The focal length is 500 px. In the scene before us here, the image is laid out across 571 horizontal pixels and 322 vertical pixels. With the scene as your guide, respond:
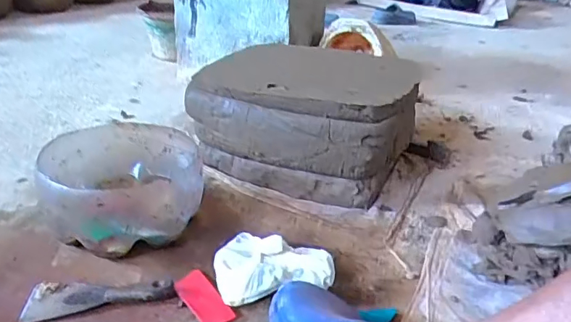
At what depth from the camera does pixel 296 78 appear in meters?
1.284

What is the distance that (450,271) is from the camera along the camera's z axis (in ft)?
2.452

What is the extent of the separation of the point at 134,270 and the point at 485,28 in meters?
2.456

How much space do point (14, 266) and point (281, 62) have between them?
753 millimetres

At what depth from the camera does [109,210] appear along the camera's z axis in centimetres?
68.3

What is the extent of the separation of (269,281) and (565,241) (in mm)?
365

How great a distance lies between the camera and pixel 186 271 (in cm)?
73.6

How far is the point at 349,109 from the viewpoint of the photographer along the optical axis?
2.660 ft

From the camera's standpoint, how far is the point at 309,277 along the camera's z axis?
2.192 ft

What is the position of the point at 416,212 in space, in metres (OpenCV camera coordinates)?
(0.237, 0.093, 0.902)

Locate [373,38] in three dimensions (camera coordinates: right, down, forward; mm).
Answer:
(264, -366, 1493)

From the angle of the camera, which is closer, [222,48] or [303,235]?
[303,235]

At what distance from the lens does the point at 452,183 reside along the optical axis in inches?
39.30

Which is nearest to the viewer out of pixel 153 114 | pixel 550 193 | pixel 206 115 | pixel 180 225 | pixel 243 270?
pixel 550 193

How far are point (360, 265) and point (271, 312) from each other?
19.7 centimetres

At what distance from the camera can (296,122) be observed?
2.810 feet

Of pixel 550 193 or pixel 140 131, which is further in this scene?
pixel 140 131

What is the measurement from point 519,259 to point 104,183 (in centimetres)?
68.5

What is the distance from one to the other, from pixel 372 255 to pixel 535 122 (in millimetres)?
781

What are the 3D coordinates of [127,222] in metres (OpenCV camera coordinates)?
(-0.223, 0.086, 0.700)

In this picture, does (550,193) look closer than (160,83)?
Yes

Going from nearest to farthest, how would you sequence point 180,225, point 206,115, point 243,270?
point 243,270
point 180,225
point 206,115

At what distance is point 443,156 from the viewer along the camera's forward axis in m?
1.097
